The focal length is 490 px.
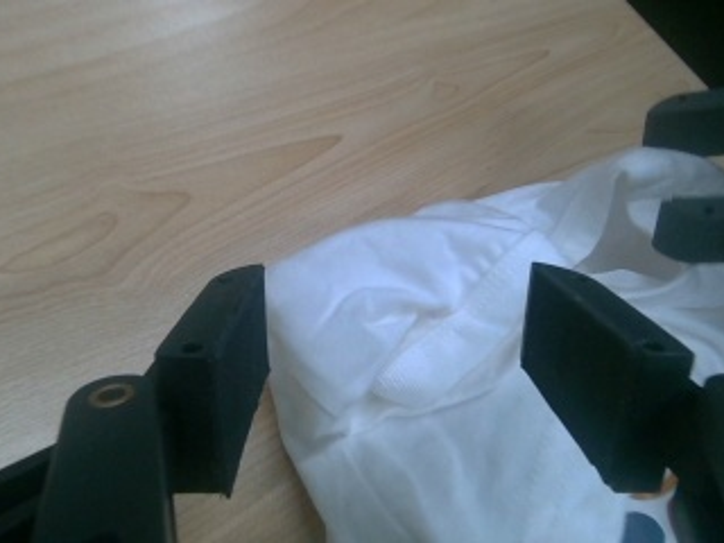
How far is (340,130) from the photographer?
0.699ft

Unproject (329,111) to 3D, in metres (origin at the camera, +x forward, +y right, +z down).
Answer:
(0.215, -0.015, -0.070)

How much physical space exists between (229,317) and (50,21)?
17.5 centimetres

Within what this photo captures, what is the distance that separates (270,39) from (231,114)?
5.1 cm

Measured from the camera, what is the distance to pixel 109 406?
0.208 ft

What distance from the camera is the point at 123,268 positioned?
152 millimetres

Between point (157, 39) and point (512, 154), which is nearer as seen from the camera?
point (157, 39)

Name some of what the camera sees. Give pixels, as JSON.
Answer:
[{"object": "T-shirt", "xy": [431, 340]}]

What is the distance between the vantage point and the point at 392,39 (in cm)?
25.4

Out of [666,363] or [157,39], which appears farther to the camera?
[157,39]

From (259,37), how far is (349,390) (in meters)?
0.170

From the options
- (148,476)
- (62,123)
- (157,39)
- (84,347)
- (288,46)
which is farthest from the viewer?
(288,46)

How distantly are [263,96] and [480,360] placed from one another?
5.54 inches

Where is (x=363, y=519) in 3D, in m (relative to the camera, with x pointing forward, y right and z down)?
(0.118, 0.000, 0.060)

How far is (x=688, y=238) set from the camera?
13.6cm

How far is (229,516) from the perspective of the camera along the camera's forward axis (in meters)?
0.134

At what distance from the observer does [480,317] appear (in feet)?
0.463

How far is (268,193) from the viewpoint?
0.185 meters
